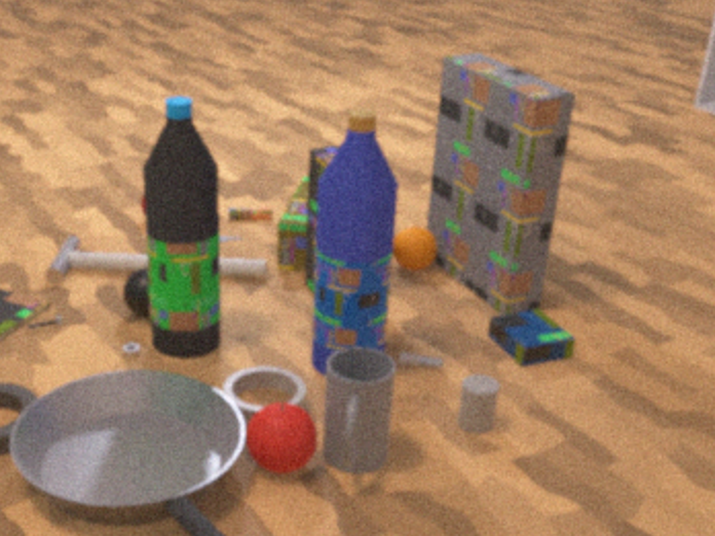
nearer of the box at column 531, row 337 and the mug at column 358, row 409: the mug
closest to lens, the surface at column 187, row 463 or the surface at column 212, row 321: the surface at column 187, row 463
straight-line distance the surface at column 352, row 366 to the box at column 531, row 337: 29.6 cm
the surface at column 340, row 339/the surface at column 461, row 72 farther from lens: the surface at column 461, row 72
